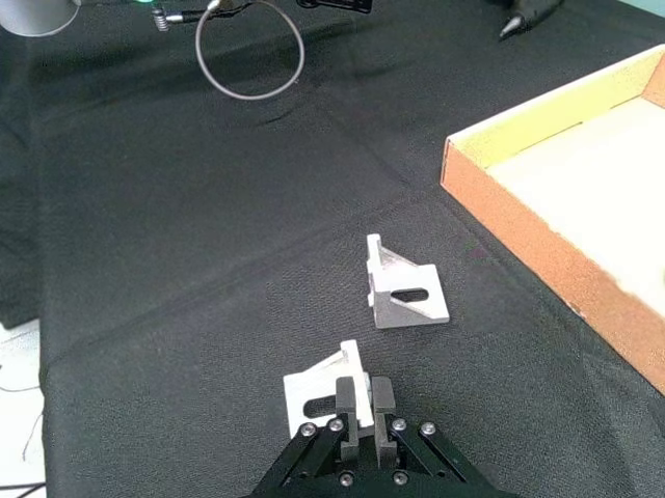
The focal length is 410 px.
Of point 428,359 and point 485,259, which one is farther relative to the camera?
point 485,259

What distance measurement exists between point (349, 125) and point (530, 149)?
0.459 ft

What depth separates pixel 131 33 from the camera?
1.537 ft

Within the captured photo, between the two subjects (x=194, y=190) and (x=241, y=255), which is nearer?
(x=241, y=255)

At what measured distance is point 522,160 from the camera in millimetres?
293

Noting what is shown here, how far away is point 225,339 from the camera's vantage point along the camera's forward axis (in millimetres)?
227

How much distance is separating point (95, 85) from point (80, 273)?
0.240m

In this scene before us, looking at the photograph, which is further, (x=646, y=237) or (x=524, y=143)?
(x=524, y=143)

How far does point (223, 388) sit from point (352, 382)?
88 millimetres

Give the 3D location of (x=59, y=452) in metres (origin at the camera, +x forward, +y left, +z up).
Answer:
(0.197, 0.132, -0.099)

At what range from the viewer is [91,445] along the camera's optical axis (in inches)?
7.76

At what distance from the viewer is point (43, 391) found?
0.221m

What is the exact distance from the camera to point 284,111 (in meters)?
0.356

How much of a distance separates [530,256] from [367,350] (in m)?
0.109

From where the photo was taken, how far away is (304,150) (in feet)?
1.055

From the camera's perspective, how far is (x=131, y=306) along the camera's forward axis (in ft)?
0.802

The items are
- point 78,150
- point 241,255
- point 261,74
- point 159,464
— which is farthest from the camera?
point 261,74

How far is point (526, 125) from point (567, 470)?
0.212 meters

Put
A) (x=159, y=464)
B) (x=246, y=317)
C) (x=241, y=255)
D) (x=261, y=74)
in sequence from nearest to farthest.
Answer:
(x=159, y=464)
(x=246, y=317)
(x=241, y=255)
(x=261, y=74)

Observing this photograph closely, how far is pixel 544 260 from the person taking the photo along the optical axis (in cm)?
22.4

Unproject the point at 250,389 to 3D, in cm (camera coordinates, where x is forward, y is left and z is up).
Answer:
(20.8, 4.1, -7.1)

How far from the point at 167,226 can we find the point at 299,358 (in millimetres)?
138

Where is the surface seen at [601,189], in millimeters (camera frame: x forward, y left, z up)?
(271, -180, 41)
